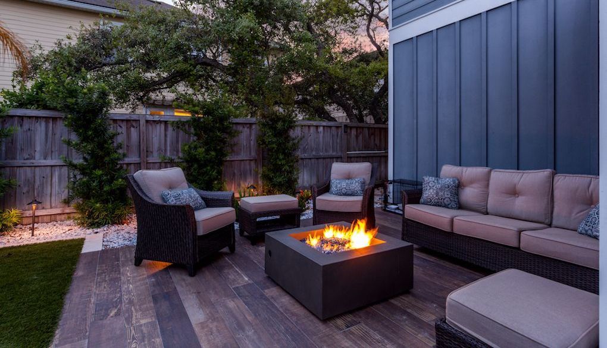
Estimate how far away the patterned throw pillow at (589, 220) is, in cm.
248.6
